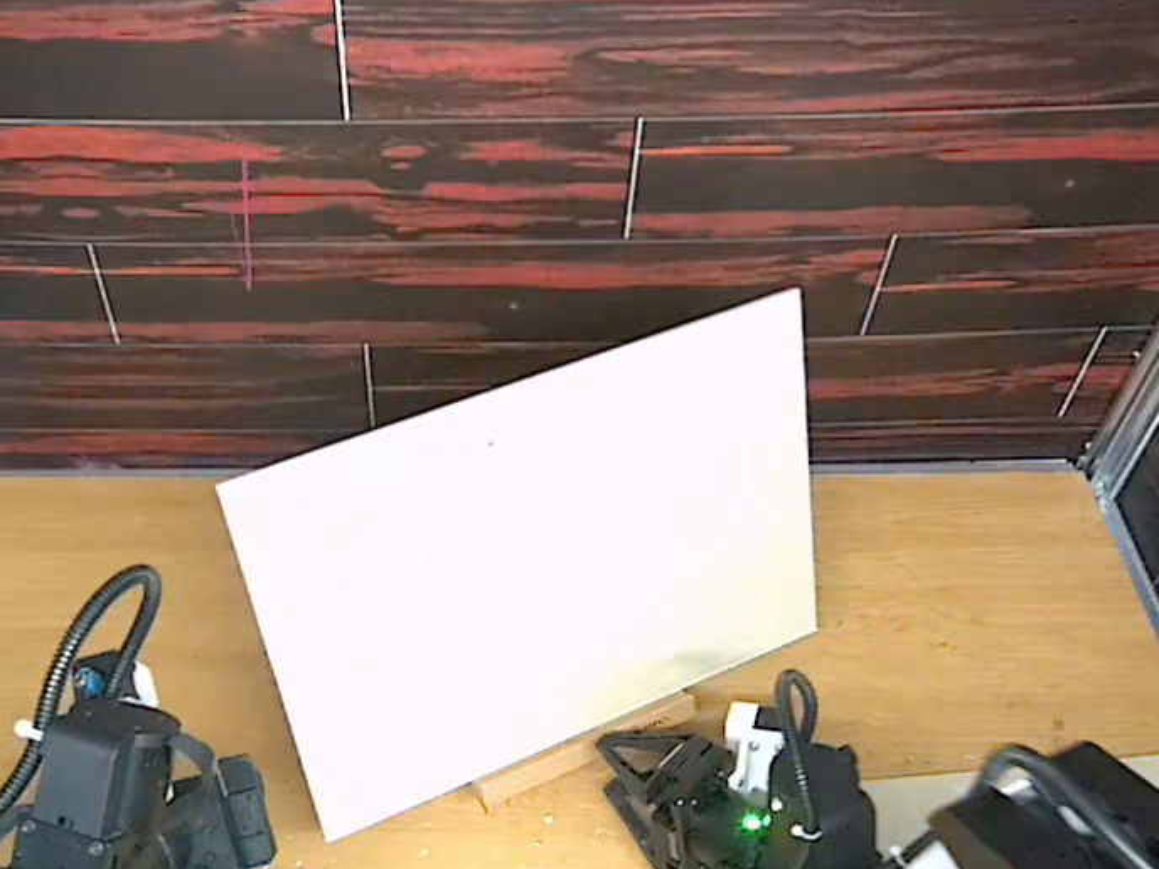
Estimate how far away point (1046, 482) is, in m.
1.223
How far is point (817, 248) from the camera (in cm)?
104.0
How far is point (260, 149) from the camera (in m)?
0.959
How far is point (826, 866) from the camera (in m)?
0.768
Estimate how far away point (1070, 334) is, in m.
1.120
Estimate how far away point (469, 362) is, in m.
1.115
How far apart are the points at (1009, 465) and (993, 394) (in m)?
0.109
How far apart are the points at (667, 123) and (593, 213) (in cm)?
9.3
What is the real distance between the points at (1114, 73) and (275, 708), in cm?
77.9
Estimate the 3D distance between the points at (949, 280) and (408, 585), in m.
0.591
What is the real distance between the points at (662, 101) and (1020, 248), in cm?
34.7
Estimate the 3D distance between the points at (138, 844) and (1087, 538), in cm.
95.4
